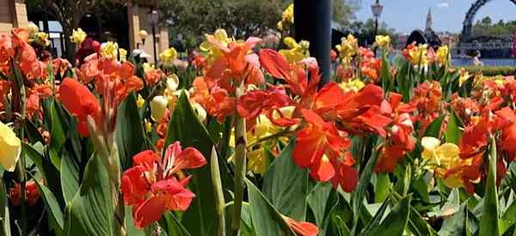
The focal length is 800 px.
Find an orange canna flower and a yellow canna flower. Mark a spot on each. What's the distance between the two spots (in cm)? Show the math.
Orange canna flower: at (79, 103), depth ~ 99.9 cm
Yellow canna flower: at (443, 160), depth ~ 148.8 cm
Offset in the image plane ~ 57.5 cm
Depth offset = 148.8 - 99.9 = 48.9 cm
Straight-line distance = sqrt(offset in the image plane**2 + depth offset**2) = sqrt(57.5**2 + 48.9**2) = 75.5 cm
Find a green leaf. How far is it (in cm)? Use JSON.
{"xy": [290, 179], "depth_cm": 140.9}
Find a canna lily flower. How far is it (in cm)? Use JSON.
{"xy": [159, 183], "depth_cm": 98.4}
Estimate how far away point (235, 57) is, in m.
1.171
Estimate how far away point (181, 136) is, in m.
1.347
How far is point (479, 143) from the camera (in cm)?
133.8
